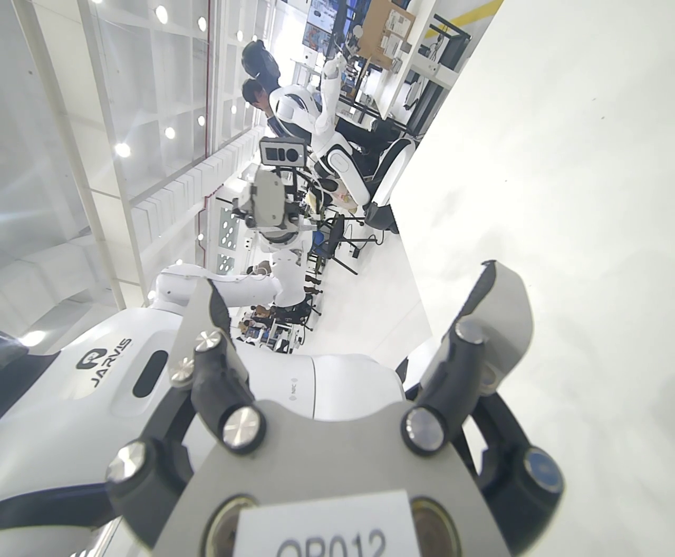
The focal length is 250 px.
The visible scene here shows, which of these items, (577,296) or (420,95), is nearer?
(577,296)

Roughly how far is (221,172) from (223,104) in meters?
1.398

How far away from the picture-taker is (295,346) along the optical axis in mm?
4386

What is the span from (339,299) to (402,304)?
1665 mm

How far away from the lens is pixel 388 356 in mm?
1783

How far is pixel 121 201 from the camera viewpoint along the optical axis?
10.884 feet

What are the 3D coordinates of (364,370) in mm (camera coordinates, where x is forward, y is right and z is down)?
(489, 49, 212)

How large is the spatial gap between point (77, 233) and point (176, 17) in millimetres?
3636

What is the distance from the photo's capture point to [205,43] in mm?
4251

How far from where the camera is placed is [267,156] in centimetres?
33.3

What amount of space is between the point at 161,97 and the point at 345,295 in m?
4.400

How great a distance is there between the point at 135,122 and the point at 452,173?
198.04 inches

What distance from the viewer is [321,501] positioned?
0.046 m

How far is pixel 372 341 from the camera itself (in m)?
2.107

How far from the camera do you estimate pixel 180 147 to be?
4.537 m

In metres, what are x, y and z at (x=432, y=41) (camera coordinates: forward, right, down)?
(2.254, 0.867, -2.151)

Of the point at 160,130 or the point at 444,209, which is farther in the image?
the point at 160,130

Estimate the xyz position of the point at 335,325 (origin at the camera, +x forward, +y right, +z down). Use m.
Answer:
(3.242, -0.061, 0.781)

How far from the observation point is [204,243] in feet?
18.206

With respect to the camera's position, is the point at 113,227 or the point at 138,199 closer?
the point at 113,227

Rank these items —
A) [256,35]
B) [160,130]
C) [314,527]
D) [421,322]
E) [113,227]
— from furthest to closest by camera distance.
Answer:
[256,35] → [160,130] → [113,227] → [421,322] → [314,527]

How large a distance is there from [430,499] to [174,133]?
5832 millimetres

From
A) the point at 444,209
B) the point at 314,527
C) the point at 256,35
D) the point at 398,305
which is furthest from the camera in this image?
the point at 256,35
